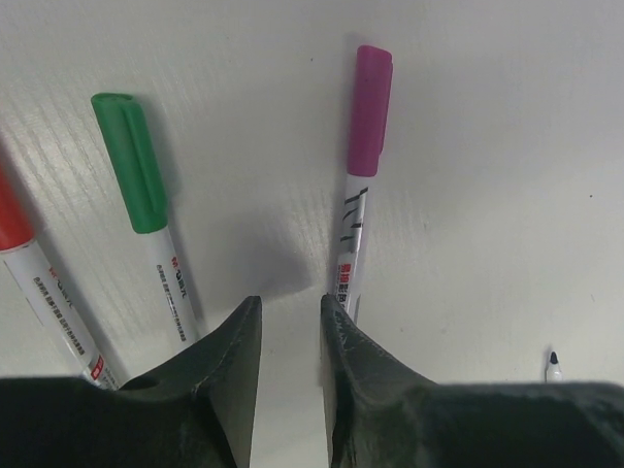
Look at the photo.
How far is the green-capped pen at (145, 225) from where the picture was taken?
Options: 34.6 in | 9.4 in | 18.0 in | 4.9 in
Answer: 4.9 in
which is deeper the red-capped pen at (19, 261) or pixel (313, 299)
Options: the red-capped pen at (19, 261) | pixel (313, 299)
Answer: pixel (313, 299)
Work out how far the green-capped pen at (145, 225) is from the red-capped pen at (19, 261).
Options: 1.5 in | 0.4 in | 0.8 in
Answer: 1.5 in
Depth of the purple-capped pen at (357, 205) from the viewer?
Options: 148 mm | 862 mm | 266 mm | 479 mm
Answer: 148 mm
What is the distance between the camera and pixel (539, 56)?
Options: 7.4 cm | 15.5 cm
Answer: 15.5 cm
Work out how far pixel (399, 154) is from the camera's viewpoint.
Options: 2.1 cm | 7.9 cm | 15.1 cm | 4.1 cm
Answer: 15.1 cm
